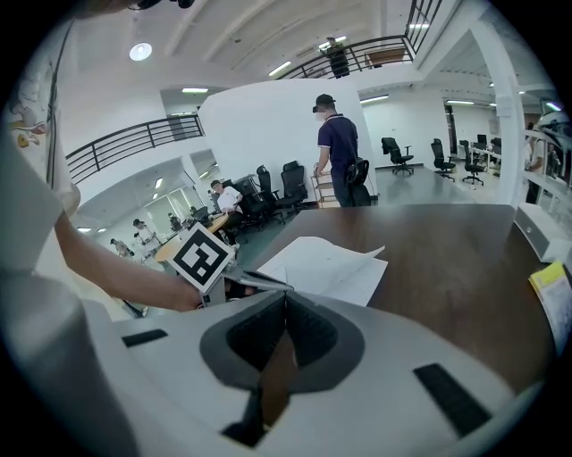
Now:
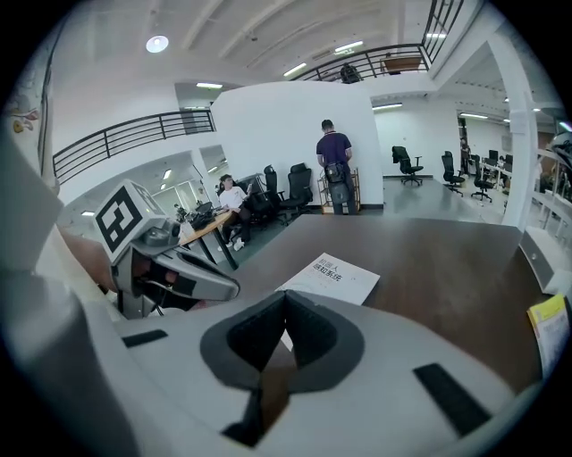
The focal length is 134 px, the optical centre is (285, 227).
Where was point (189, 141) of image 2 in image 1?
[178, 147]
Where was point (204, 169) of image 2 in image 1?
[195, 174]
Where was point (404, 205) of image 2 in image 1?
[397, 195]
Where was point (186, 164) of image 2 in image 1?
[177, 171]
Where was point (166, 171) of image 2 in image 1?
[157, 180]
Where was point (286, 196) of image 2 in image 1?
[281, 195]
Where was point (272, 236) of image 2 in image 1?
[270, 235]
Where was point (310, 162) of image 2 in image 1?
[302, 159]
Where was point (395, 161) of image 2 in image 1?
[385, 152]
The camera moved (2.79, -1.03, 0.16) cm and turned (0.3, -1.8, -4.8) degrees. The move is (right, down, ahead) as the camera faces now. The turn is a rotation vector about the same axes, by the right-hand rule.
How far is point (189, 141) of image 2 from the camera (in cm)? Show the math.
Same point in image 1: (178, 147)
Lens distortion: too large to triangulate
Depth by eye ≈ 301.0 cm
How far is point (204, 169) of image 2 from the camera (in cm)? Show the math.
Same point in image 1: (195, 174)
Lens distortion: too large to triangulate
Depth by eye ≈ 353.3 cm
